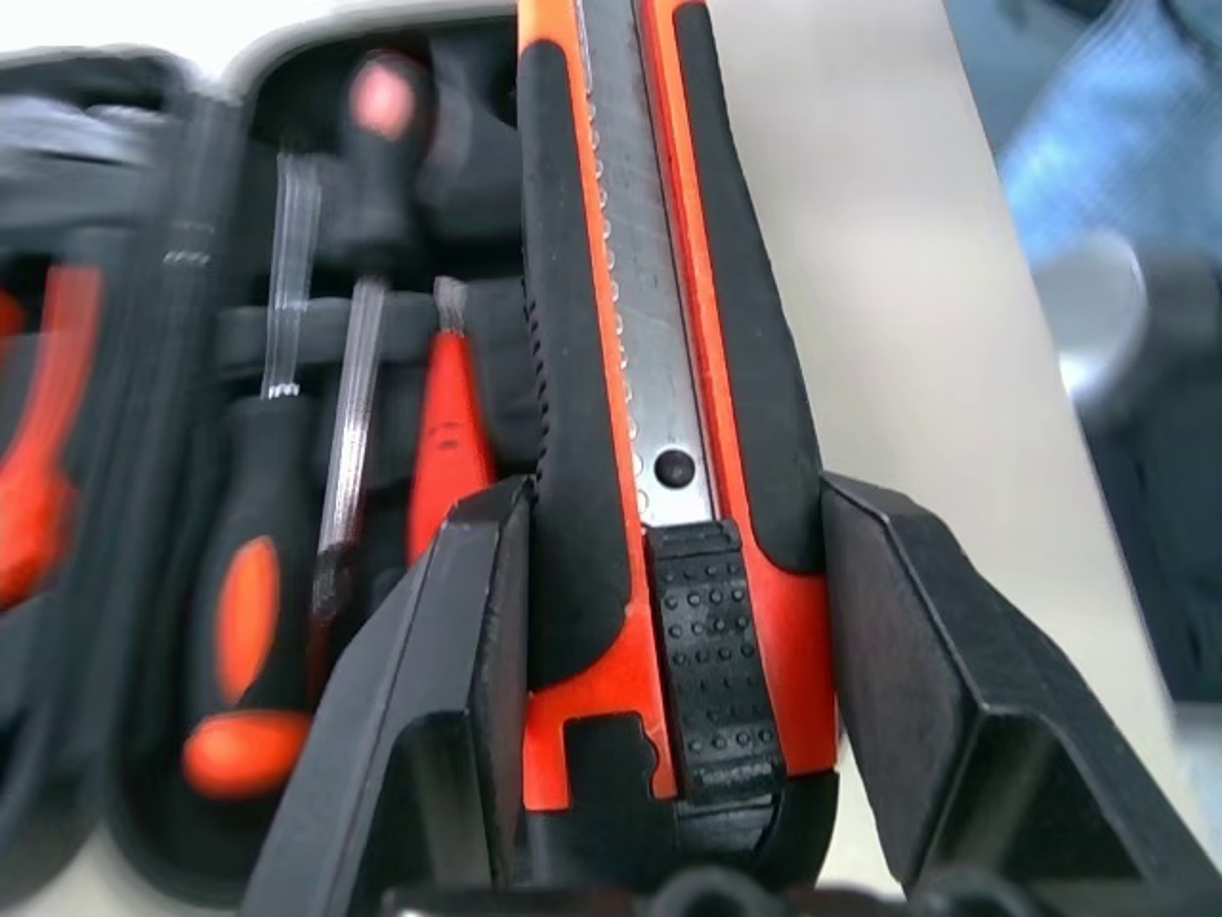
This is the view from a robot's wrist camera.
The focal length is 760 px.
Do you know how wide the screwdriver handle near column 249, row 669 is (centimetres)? Around 2.2 cm across.
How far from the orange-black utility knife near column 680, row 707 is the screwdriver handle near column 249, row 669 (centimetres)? 9.6 cm or so.
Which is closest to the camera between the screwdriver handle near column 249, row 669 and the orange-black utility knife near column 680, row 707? That would be the orange-black utility knife.
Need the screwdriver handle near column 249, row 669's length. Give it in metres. 0.085 m end to end.
